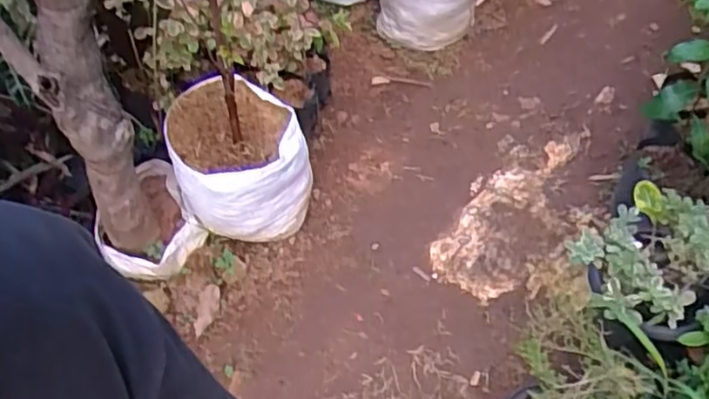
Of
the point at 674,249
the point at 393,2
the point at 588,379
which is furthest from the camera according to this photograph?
the point at 393,2

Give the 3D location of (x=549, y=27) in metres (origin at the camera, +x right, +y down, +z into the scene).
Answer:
(0.749, -0.662, 2.538)

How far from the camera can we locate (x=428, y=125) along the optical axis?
2.223 m

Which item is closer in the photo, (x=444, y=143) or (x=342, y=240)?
(x=342, y=240)

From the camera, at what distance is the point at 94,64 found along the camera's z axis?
1.372 m

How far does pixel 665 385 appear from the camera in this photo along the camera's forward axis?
1358mm

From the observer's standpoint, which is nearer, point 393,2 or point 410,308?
point 410,308

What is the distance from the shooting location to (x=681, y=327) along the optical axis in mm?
1390

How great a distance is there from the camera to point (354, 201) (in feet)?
6.667

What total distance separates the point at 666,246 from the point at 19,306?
142.1cm

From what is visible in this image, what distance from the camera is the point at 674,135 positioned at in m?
1.844

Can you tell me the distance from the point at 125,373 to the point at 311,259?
1613 millimetres

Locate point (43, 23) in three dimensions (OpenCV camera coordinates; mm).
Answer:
(-596, -337, 1266)

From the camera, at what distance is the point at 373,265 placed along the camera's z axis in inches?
74.43

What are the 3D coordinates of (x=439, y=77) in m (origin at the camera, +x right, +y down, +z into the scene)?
(0.318, -0.459, 2.473)

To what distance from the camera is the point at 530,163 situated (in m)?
2.128

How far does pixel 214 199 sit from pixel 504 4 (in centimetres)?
150.5

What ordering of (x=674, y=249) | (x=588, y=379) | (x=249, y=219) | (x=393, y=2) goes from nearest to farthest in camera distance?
(x=588, y=379)
(x=674, y=249)
(x=249, y=219)
(x=393, y=2)

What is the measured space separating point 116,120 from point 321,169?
2.632 ft

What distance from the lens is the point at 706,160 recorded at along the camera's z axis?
1.688 metres

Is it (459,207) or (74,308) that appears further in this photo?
(459,207)

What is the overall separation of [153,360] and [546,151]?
198.6 cm

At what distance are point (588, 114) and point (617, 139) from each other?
15.7cm
